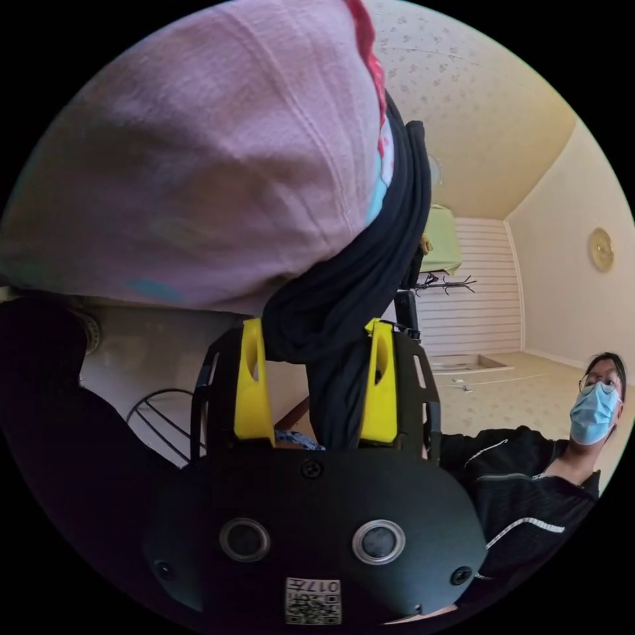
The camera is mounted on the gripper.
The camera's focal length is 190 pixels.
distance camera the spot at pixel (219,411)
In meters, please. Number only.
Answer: 0.067
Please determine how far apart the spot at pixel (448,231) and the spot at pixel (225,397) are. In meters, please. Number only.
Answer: 2.496
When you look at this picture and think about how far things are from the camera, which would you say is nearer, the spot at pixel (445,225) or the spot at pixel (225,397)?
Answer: spot at pixel (225,397)
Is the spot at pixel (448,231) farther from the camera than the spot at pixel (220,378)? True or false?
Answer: true
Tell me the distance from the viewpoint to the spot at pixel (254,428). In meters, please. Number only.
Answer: 0.063
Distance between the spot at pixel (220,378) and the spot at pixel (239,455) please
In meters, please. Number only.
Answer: 0.040
